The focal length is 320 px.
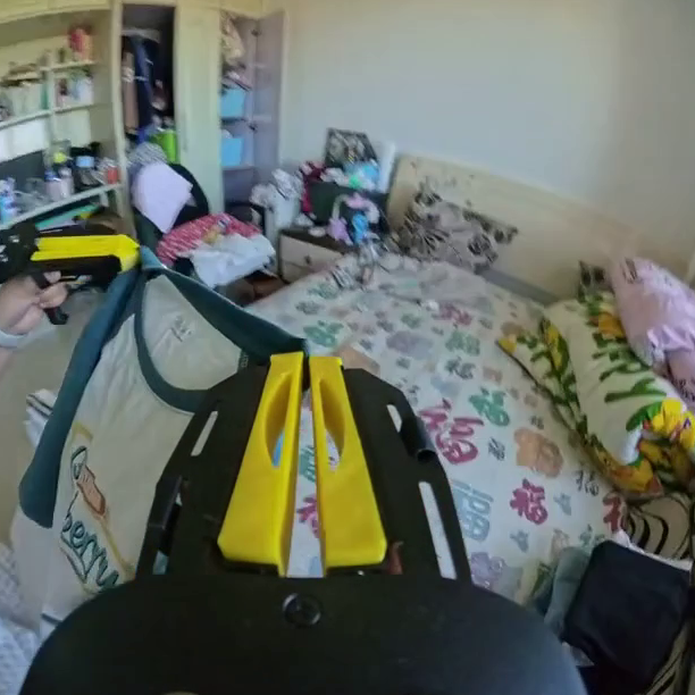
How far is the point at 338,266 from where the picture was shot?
1.830m

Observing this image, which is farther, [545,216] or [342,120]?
[342,120]

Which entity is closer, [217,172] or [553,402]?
[553,402]

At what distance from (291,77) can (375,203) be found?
1436mm

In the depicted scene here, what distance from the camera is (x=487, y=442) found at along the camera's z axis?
93.3cm

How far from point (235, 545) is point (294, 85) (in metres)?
3.111

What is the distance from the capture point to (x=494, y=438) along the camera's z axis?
950mm

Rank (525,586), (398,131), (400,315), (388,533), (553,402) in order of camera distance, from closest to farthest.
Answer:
(388,533) → (525,586) → (553,402) → (400,315) → (398,131)

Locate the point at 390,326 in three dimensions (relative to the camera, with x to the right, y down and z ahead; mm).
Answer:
(185, -93, 1399)

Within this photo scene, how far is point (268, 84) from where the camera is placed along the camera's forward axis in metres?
2.249

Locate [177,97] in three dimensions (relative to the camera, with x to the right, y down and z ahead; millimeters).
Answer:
(-1209, -1919, 1798)

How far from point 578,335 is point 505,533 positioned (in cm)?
85.0

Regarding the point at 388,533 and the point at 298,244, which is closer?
the point at 388,533

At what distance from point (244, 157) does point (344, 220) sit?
1.428 m

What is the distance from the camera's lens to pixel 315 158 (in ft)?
7.832

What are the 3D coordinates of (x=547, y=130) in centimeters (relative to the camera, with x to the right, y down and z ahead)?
(124.6, -132.1, 151.3)

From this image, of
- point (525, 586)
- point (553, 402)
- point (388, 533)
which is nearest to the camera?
point (388, 533)

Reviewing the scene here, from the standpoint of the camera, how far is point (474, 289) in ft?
5.551

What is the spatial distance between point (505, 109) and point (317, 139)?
1.449 metres

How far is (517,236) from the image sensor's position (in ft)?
5.963

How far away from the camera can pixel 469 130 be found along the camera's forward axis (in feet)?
5.807

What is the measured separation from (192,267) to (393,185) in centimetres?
146.5

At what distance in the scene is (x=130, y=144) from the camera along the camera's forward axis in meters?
1.812
